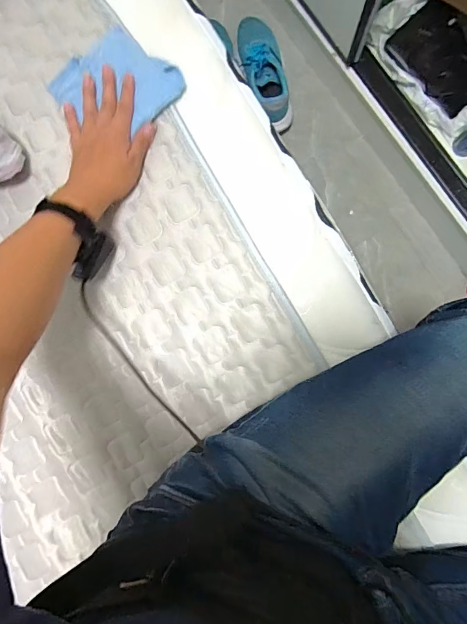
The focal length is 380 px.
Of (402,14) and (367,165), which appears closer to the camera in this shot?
(402,14)

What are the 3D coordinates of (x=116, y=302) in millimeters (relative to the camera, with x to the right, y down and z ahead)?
(-172, -14, 564)

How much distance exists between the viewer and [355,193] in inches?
41.84

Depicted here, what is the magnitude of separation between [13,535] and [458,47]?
4.065 feet

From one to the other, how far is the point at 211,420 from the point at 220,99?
47.0 centimetres

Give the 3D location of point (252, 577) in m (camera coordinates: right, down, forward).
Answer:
(0.017, 0.230, 0.333)

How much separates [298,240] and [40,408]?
0.446 metres

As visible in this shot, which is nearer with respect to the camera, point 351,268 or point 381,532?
point 381,532

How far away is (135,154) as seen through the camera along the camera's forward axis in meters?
0.533

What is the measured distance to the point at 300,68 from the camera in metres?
1.033

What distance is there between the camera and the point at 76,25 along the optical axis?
0.572 metres

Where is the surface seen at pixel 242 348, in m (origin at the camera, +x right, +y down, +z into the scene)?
(0.014, 0.052, 0.554)

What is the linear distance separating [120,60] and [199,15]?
0.139 m

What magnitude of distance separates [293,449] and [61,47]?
0.648 meters

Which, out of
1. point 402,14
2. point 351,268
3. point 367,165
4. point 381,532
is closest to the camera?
point 381,532

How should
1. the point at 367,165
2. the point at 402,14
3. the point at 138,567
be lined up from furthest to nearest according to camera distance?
the point at 367,165 → the point at 402,14 → the point at 138,567

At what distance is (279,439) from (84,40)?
0.623 metres

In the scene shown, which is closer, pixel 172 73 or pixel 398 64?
pixel 172 73

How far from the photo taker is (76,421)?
559 millimetres

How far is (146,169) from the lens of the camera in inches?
22.16

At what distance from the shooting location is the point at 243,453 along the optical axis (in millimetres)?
430

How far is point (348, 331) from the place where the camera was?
0.531 metres

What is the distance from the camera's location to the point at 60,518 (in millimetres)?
558
